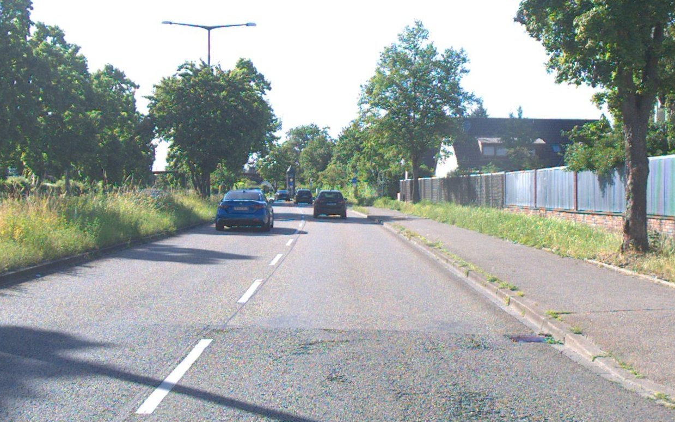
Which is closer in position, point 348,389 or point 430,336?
point 348,389

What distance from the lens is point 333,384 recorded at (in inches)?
280

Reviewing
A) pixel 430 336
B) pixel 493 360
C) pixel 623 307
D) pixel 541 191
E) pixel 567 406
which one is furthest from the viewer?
pixel 541 191

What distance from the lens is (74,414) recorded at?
6072mm

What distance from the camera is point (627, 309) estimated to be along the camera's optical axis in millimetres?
10826

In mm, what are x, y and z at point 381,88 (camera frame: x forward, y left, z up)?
(56069, -2859, 7479)

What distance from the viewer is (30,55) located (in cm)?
5921

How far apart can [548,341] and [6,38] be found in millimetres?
53447

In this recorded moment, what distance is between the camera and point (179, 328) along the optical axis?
32.6ft

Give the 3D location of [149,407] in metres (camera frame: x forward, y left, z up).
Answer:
(6.26, 1.32, -1.32)

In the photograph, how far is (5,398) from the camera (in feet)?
21.3

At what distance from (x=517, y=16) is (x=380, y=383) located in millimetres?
9114

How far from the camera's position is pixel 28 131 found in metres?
61.3

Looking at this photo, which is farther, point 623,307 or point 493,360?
point 623,307

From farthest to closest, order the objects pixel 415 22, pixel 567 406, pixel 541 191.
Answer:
pixel 415 22, pixel 541 191, pixel 567 406

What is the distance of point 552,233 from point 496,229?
628 cm

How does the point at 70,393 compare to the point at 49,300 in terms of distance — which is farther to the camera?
the point at 49,300

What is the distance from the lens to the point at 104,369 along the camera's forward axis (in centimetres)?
757

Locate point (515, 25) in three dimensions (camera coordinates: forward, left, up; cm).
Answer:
(1452, -296, 294)

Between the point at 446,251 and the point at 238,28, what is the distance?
136 ft

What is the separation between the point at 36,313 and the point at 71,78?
64.9 metres

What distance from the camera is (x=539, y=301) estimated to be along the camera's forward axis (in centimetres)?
1189

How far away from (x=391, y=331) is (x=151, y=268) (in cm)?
813
